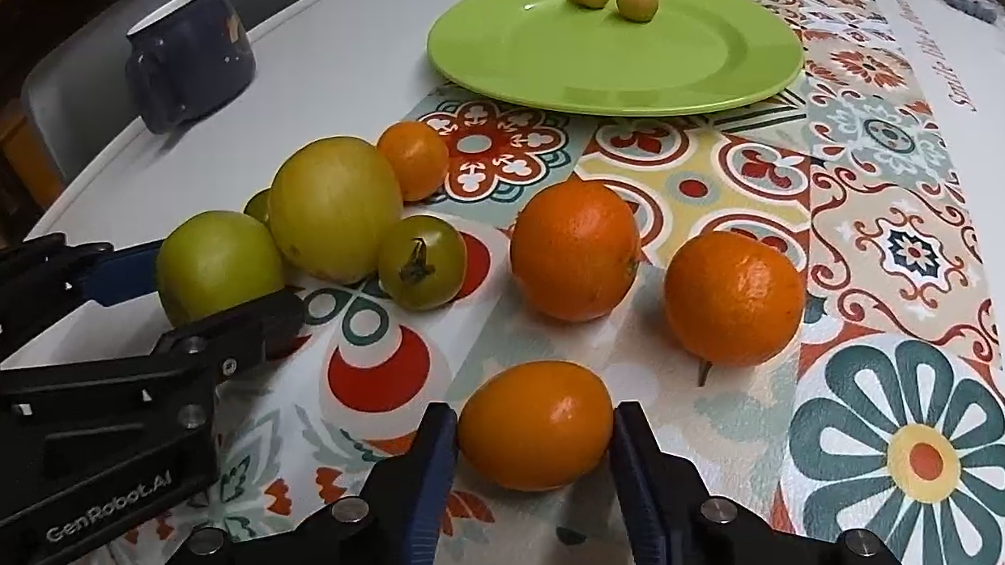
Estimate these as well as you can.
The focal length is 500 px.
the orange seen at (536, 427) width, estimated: 3.6 centimeters
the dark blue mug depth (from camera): 25.6 centimeters
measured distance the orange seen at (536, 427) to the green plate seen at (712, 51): 24.9 centimeters
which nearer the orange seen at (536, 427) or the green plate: the orange
